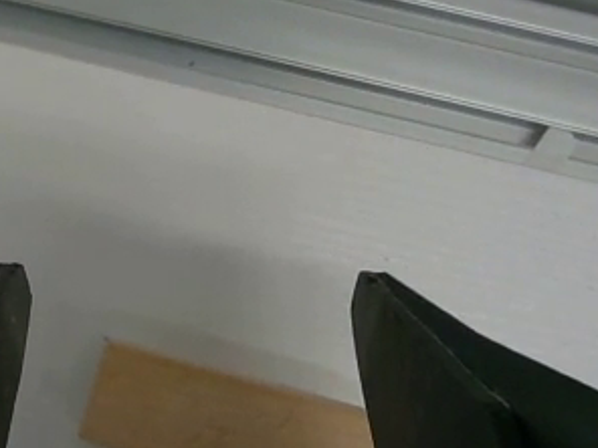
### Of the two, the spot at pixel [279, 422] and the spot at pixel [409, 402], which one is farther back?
The spot at pixel [279, 422].

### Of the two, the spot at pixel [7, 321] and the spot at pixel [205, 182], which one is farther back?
The spot at pixel [205, 182].

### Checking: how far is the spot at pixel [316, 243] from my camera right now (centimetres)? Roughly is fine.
22 centimetres.

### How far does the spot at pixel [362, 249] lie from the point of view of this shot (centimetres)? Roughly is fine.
22 centimetres.

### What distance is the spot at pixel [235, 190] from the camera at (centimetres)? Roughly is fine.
22 centimetres.

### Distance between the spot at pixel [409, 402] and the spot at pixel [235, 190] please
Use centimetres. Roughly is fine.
11 centimetres.

